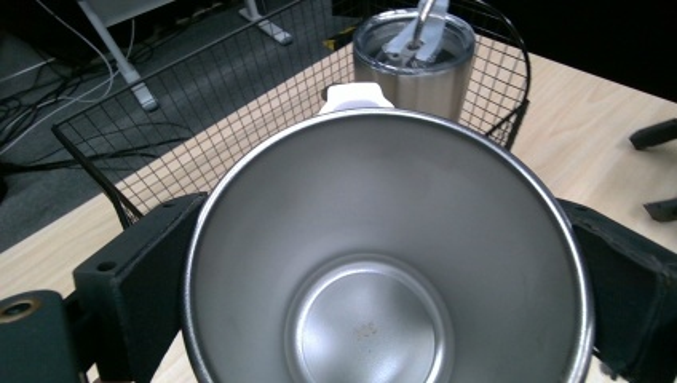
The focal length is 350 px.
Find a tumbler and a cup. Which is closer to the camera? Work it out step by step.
Tumbler: at (415, 72), depth: about 22.4 cm
Cup: at (384, 264), depth: about 10.8 cm
Depths: 10.8 < 22.4
Answer: cup
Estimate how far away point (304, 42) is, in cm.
186.4
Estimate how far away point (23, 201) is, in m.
1.302
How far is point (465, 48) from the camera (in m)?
0.230
